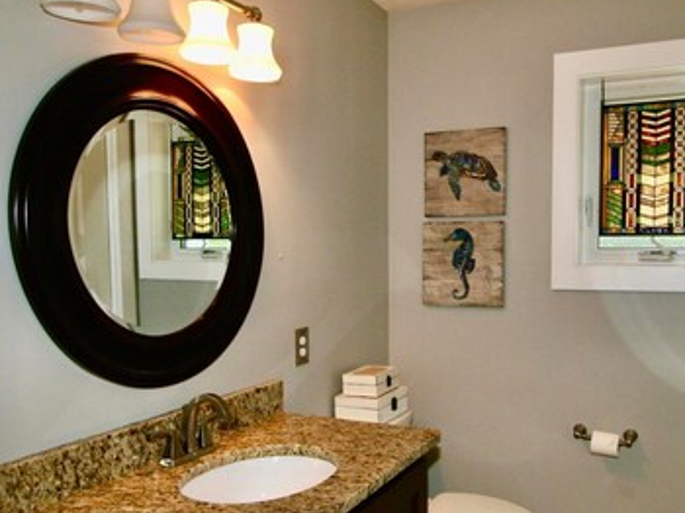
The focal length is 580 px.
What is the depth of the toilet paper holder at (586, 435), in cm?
233.7
